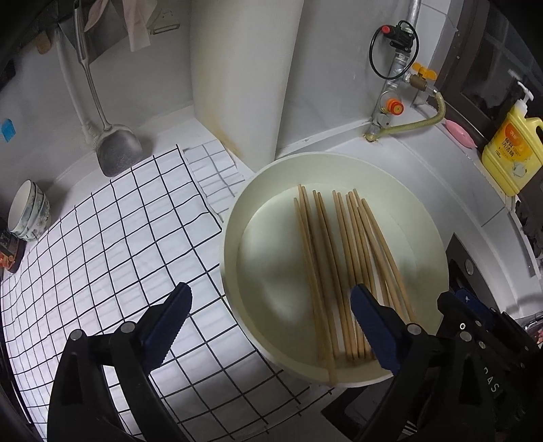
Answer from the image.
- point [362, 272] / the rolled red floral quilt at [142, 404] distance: Can't see any rolled red floral quilt.
